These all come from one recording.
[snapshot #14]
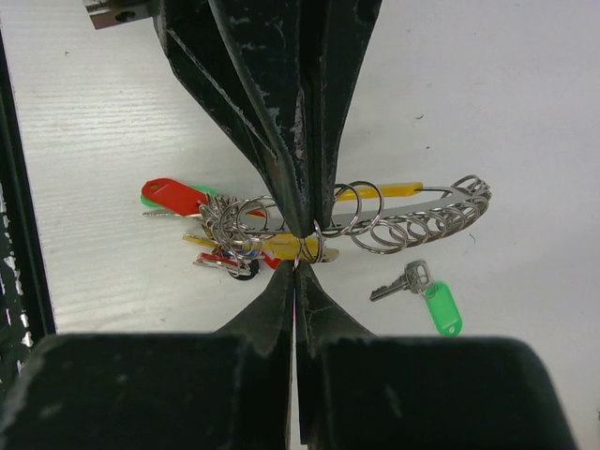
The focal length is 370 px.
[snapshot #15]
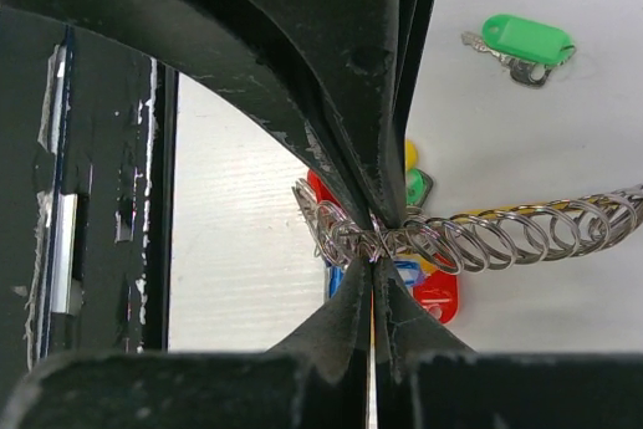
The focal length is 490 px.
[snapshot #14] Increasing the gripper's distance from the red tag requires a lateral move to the right.
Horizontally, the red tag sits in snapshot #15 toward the right.
